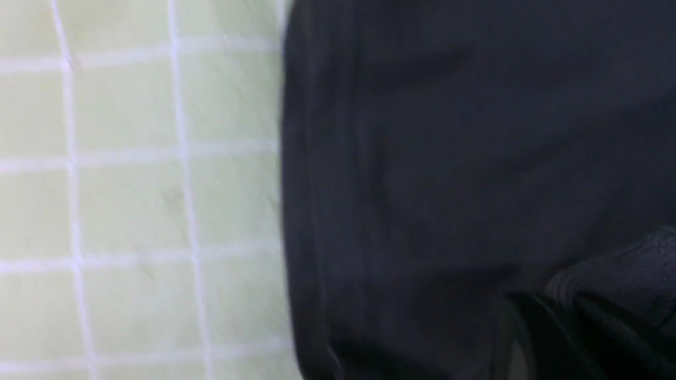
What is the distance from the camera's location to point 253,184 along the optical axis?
0.244m

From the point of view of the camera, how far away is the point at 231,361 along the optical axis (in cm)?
24.7

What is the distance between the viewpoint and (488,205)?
24.9 cm

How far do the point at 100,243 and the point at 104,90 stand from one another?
6.2cm

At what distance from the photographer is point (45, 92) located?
240 mm

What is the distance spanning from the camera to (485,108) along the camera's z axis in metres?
0.248

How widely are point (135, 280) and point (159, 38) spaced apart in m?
0.099

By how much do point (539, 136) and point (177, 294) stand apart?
0.162 metres

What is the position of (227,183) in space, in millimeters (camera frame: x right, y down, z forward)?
(-45, -3, 242)

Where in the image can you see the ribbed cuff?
(630, 268)

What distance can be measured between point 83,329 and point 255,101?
0.118 meters

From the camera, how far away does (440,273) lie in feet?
0.809

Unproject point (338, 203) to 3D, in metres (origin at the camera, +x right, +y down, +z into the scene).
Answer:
(0.000, 0.006, 0.245)

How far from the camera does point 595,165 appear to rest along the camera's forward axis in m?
0.250

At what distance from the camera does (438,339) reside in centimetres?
24.8
